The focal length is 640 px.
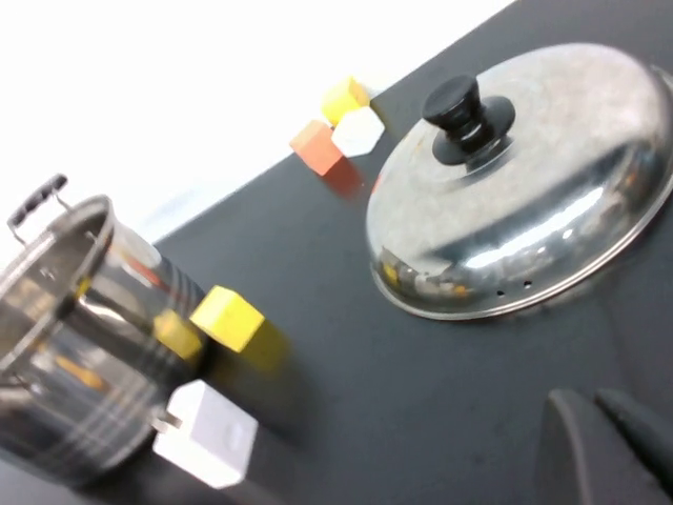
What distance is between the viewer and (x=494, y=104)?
15.75 inches

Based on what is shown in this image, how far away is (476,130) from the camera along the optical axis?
0.385 metres

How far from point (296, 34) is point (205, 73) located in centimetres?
10.3

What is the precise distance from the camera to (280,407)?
0.429 meters

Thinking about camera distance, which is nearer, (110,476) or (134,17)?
(110,476)

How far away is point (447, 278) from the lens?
0.372 meters

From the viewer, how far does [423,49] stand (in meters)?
0.628

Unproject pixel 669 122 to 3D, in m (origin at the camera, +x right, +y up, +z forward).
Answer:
(0.182, 0.078, 0.350)

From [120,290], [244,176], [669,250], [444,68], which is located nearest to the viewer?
[669,250]

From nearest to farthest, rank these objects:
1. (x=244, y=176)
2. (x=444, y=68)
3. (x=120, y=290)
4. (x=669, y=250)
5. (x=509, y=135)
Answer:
(x=669, y=250)
(x=509, y=135)
(x=120, y=290)
(x=444, y=68)
(x=244, y=176)

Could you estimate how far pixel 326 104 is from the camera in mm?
626

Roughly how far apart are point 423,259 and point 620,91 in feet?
0.477

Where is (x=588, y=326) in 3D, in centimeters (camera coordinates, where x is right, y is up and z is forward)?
(12.5, -3.0, 31.5)

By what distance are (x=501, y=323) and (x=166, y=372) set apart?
0.894 ft

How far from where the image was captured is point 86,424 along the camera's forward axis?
47.1 centimetres

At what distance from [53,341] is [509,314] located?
30.6cm

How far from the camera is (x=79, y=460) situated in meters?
0.485

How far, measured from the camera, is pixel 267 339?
493 mm

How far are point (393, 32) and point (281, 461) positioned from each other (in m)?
0.421

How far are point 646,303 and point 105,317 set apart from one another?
0.357m

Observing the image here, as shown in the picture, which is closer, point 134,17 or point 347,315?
point 347,315

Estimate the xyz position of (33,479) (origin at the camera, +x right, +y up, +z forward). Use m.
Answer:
(-0.270, -0.191, 0.576)

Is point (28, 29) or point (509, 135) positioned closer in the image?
point (509, 135)
